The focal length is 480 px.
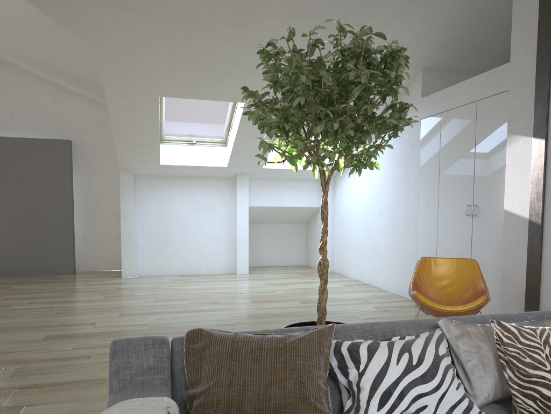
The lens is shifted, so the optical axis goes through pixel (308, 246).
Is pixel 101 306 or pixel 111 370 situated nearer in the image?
pixel 111 370

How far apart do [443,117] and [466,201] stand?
3.47 ft

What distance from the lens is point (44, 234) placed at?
7.93 m

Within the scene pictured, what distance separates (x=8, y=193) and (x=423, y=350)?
8035 millimetres

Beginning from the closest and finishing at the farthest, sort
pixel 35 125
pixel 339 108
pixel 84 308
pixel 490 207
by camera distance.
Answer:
pixel 339 108
pixel 490 207
pixel 84 308
pixel 35 125

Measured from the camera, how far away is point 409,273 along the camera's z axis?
6.16 meters

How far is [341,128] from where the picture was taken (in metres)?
2.05

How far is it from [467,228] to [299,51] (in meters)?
3.40

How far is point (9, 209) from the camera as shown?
25.4ft

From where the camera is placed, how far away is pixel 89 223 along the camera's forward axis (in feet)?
27.6

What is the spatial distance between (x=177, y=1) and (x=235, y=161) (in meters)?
3.34

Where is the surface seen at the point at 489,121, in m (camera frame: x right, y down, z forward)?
(1.75, -1.21, 4.62)

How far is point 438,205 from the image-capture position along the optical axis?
5487 millimetres

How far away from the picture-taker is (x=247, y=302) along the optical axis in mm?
5859

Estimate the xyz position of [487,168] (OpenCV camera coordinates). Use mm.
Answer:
(1746, -758, 4666)

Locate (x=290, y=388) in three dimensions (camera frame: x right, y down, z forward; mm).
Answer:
(-58, 468, 1575)

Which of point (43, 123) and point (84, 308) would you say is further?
point (43, 123)

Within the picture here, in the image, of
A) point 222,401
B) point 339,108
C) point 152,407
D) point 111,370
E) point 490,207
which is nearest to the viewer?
point 152,407

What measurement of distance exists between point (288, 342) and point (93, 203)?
305 inches

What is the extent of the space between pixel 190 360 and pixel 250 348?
22 cm

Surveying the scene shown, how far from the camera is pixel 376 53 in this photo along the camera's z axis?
2089mm

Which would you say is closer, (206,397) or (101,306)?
(206,397)

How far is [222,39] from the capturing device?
16.3 feet
